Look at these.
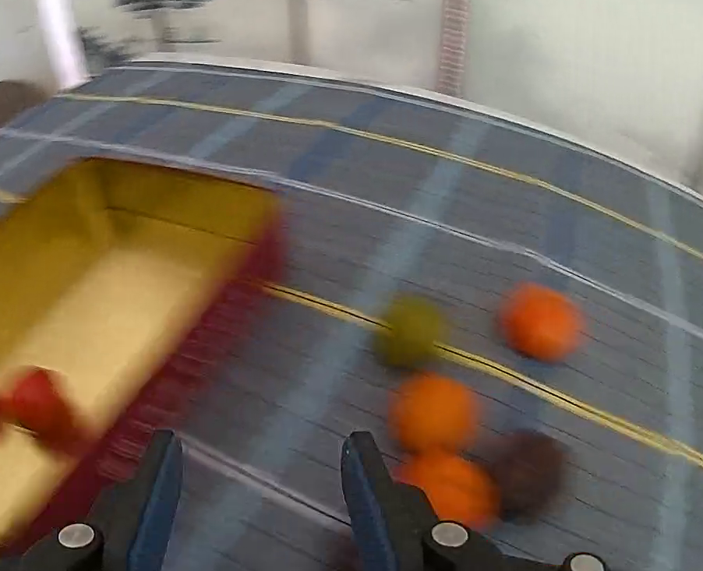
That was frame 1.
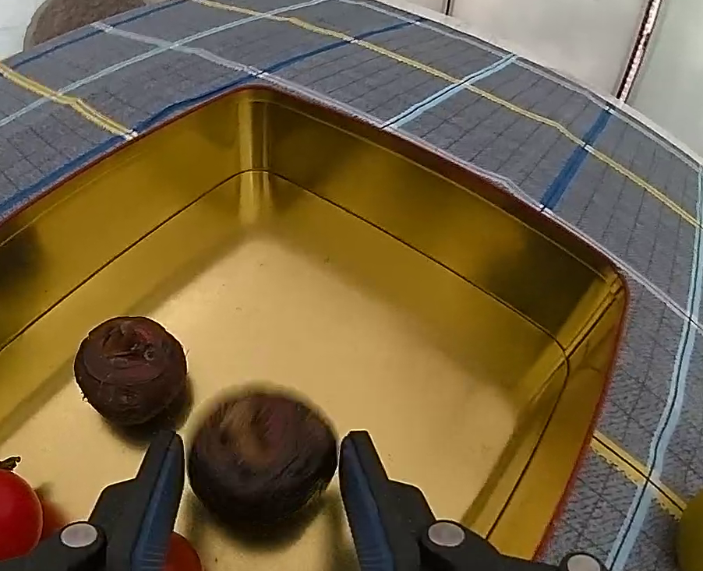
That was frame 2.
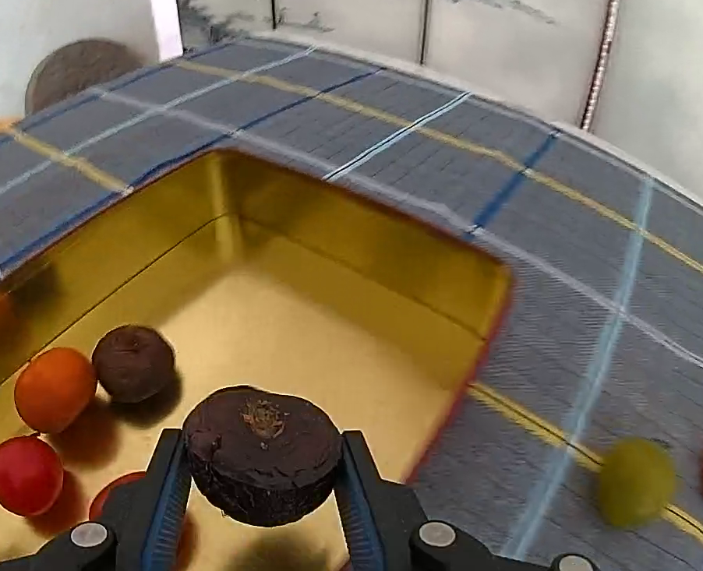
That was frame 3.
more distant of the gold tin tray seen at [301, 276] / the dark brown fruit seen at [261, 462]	The gold tin tray.
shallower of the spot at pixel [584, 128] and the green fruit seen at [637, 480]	The green fruit seen at [637, 480].
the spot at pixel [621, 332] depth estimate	24.6 centimetres.
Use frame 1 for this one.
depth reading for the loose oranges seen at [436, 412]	19.4 centimetres.
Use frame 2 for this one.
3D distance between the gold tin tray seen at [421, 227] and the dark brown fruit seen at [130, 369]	12.4 centimetres.
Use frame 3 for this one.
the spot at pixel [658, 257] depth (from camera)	30.4 centimetres.
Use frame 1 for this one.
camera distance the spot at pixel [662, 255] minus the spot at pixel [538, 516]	15.1 centimetres.
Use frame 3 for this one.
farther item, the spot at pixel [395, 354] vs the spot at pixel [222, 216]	The spot at pixel [222, 216].
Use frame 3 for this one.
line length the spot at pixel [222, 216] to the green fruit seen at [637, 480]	25.4 centimetres.
